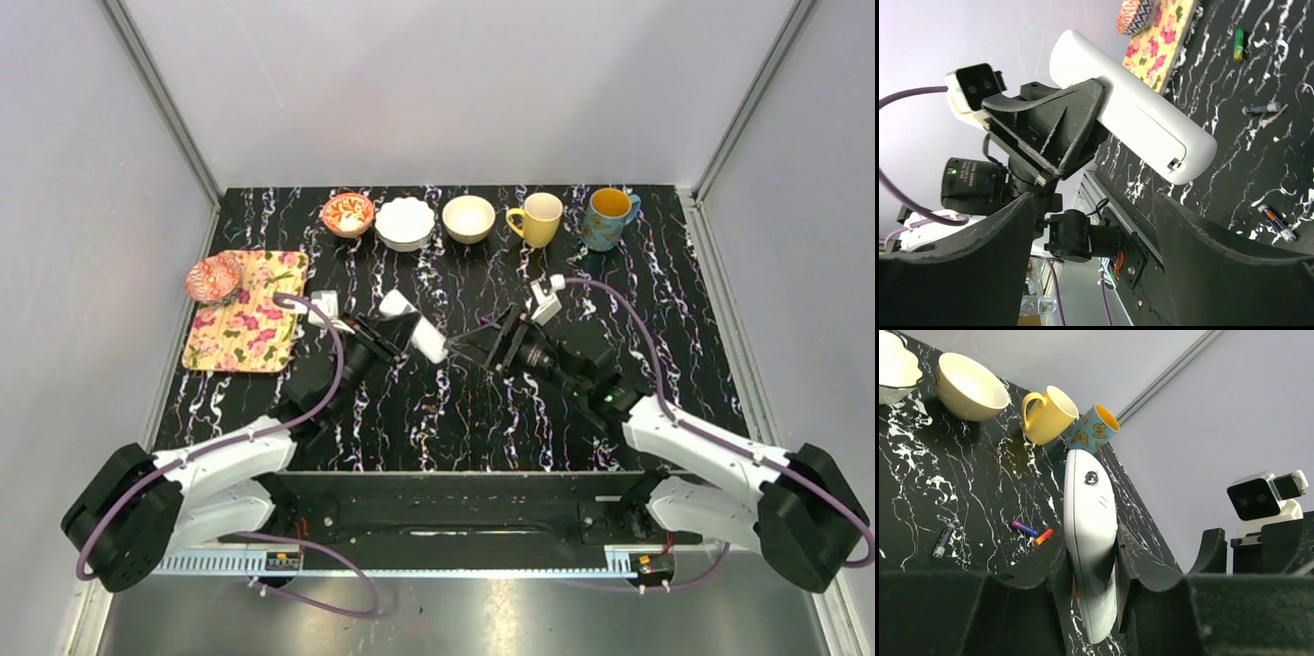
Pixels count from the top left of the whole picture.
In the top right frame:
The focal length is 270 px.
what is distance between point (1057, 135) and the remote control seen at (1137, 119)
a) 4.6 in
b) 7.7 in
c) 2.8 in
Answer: c)
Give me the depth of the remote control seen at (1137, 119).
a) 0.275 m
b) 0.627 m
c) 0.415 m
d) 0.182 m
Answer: d)
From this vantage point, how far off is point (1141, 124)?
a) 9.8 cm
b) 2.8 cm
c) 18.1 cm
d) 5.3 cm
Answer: c)
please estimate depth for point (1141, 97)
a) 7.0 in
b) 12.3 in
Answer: a)
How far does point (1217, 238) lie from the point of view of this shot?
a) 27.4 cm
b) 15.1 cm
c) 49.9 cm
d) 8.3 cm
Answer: d)
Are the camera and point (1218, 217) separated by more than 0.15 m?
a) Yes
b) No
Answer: a)
